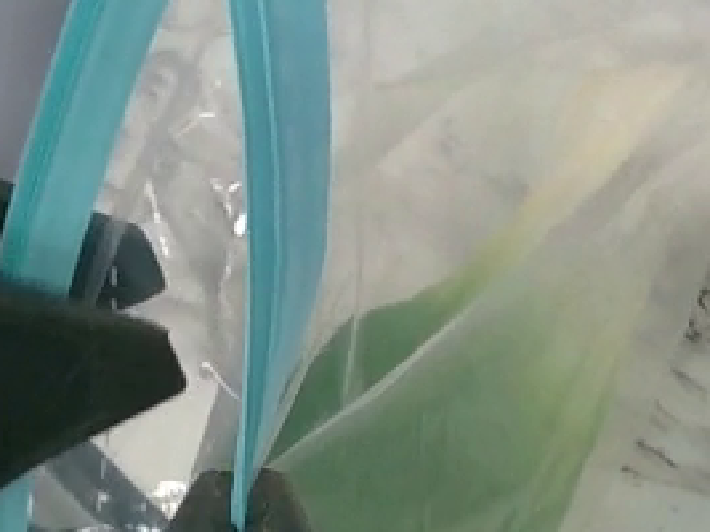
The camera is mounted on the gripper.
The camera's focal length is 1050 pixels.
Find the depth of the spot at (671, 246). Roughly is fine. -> Roughly 34 centimeters.
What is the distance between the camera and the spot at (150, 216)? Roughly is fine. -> Its depth is about 51 centimeters.
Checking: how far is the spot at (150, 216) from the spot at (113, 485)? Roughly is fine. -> They're about 13 centimeters apart.
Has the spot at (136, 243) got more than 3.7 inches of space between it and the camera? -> yes
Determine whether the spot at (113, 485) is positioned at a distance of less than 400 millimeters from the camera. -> no
